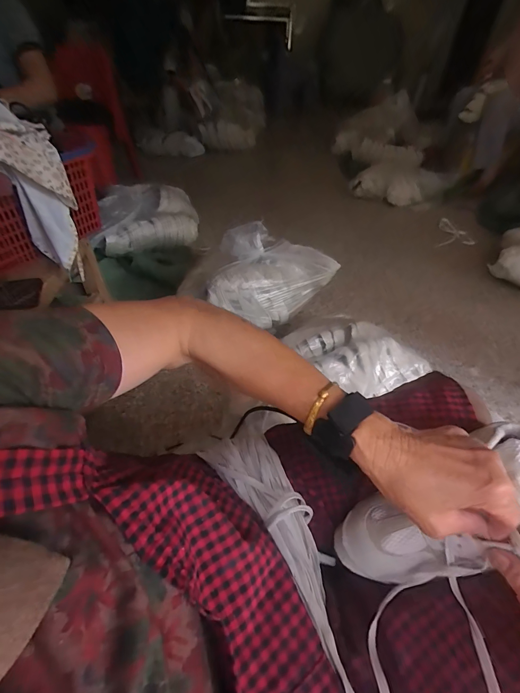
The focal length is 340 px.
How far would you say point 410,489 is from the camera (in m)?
0.26

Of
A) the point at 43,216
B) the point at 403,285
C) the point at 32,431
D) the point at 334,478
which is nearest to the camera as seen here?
the point at 32,431

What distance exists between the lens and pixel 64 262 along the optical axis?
0.60m

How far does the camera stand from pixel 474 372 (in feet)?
3.35

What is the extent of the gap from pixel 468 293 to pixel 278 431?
1.20 m

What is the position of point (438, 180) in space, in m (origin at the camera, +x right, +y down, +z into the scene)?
(0.922, -0.859, 1.778)

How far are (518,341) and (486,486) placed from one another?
110.7 cm

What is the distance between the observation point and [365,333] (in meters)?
0.86

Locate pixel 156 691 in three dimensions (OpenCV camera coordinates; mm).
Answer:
(-55, 181, 181)

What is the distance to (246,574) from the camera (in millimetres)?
274

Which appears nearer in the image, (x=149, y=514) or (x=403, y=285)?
(x=149, y=514)

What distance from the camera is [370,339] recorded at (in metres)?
0.86

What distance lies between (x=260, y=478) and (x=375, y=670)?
0.595 ft

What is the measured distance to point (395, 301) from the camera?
4.158 feet

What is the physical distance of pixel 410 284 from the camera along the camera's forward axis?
133.6 cm

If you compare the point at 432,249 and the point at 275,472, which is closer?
the point at 275,472

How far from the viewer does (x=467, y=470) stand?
0.846 ft

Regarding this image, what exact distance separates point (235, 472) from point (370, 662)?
20.0 centimetres

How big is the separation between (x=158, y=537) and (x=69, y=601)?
0.07 m

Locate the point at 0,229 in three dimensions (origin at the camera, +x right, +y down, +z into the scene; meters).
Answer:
(-0.427, -0.192, 0.565)

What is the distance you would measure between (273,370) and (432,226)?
170.1 centimetres

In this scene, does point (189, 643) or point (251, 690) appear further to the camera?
point (251, 690)

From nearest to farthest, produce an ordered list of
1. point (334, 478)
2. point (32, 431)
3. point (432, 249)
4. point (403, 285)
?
point (32, 431) < point (334, 478) < point (403, 285) < point (432, 249)
